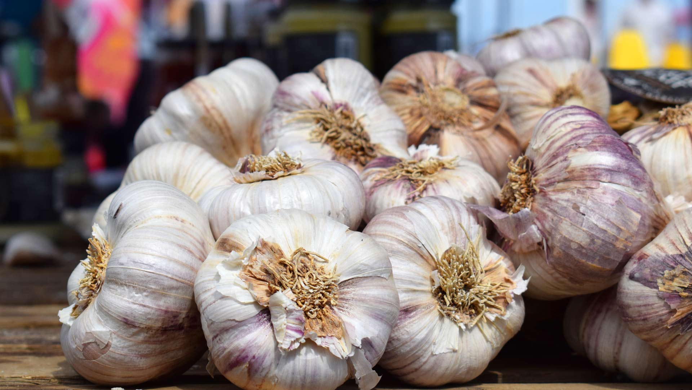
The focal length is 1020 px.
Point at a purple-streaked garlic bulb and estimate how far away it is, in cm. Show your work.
Pixel: (576, 205)
Edge pixels: (562, 297), (589, 111)
Apparent span = sqrt((589 - 562)**2 + (297 - 111)**2) = 188 px
Physical span ~ 5.6 cm
Depth = focal length * physical span / apparent span = 1020 * 5.6 / 188 = 30.4 cm
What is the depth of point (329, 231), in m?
0.288
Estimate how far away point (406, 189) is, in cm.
33.5
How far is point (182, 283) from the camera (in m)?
0.293
